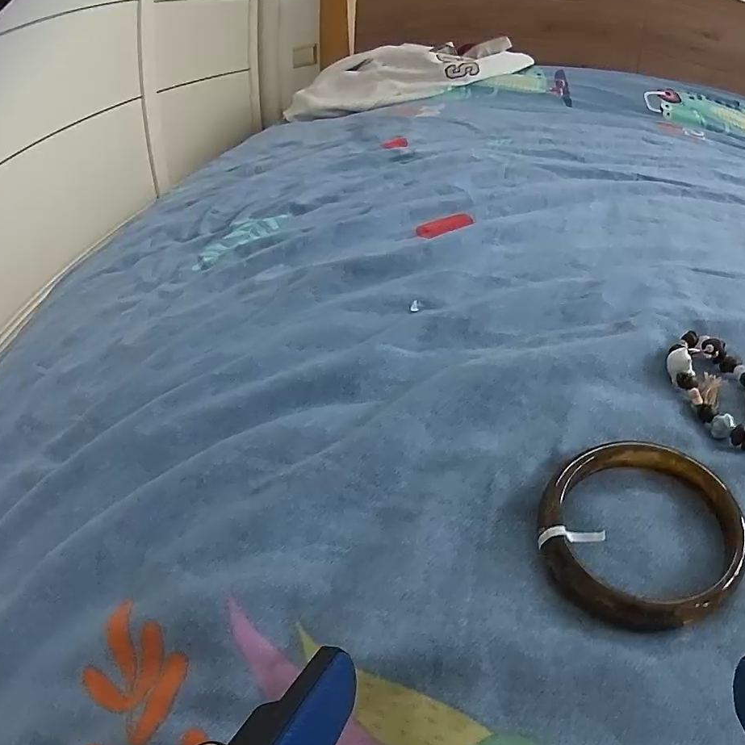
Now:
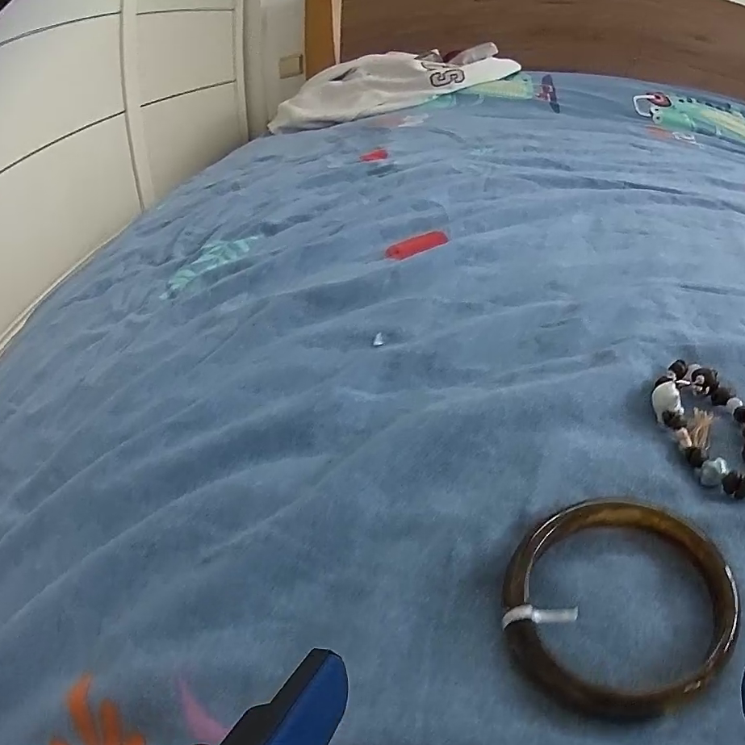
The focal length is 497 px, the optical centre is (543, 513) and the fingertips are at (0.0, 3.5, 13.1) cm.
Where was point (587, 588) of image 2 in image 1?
[612, 517]
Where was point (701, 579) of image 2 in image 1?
[713, 516]
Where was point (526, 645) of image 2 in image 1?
[561, 560]
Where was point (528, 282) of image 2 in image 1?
[551, 261]
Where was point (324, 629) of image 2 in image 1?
[373, 548]
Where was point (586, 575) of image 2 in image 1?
[611, 505]
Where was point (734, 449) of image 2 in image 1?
[740, 408]
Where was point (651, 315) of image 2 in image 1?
[665, 293]
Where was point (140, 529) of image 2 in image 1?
[189, 466]
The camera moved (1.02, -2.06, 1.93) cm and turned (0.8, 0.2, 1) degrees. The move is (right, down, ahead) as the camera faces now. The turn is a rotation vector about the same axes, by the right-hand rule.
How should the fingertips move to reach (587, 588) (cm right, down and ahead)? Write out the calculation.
Match in image 1: (612, 517)
Lens distortion: small
Without the rotation = (612, 517) rotated by (-0.8, -0.2, -1) degrees = (610, 523)
Shift in y = 523 - 588 = -65 px
Pixels from centre = 523 - 513 = 10 px
Depth = (focal length · move down - pixels from centre · move ahead) / shift = (497 · (-2.06) - 10 · 1.93) / (-65) = (-1023.82 - 19.3) / (-65) = -1043.12 / (-65) = 16.0 cm
Right of the camera = (x - centre x) · depth / focal length = (587 - 543) · 16.0 / 497 = 1.4 cm
Down from the camera = (y - centre y) · depth / focal length = (588 - 513) · 16.0 / 497 = 2.4 cm
From the fingertips = (right, down, depth) - fingertips = (1.4, 2.4, 16.0) - (0.0, 3.5, 13.1) = (1.4, -1.1, 2.9) cm
Between the fingers? no
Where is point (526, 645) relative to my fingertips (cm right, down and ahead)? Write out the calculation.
Match in image 1: (561, 560)
Lens distortion: small
Without the rotation = (561, 560) rotated by (-0.8, -0.2, -1) degrees = (560, 567)
Shift in y = 567 - 645 = -78 px
Pixels from centre = 567 - 513 = 54 px
Depth = (focal length · move down - pixels from centre · move ahead) / shift = (497 · (-2.06) - 54 · 1.93) / (-78) = (-1023.82 - 104.22) / (-78) = -1128.04 / (-78) = 14.5 cm
Right of the camera = (x - centre x) · depth / focal length = (526 - 543) · 14.5 / 497 = -0.5 cm
Down from the camera = (y - centre y) · depth / focal length = (645 - 513) · 14.5 / 497 = 3.9 cm
From the fingertips = (right, down, depth) - fingertips = (-0.5, 3.9, 14.5) - (0.0, 3.5, 13.1) = (-0.5, 0.4, 1.4) cm
Between the fingers? maybe
